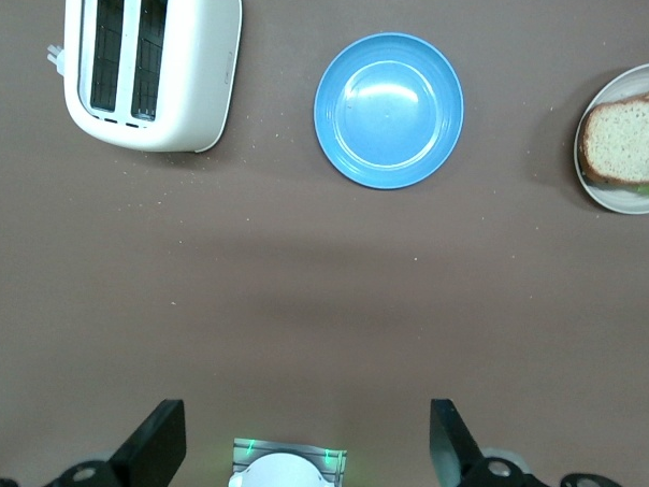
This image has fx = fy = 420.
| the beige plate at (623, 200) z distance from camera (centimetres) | 58 |
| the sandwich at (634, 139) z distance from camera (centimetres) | 54 |
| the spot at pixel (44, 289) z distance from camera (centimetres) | 65 |
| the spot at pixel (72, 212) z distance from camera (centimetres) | 62 |
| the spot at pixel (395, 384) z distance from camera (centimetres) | 67 |
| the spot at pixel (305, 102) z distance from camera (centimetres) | 57 |
